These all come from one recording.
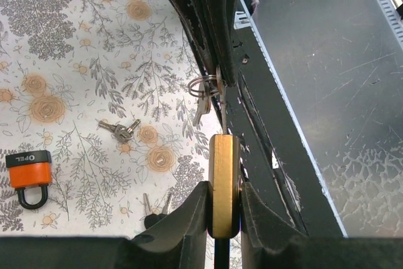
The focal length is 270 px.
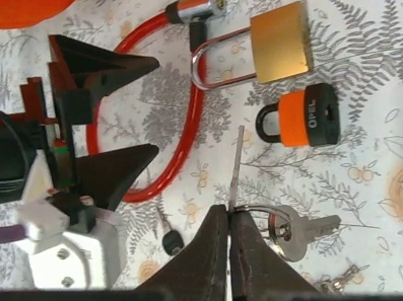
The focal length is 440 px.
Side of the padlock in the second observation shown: right.
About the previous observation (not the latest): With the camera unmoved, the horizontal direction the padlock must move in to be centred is right.
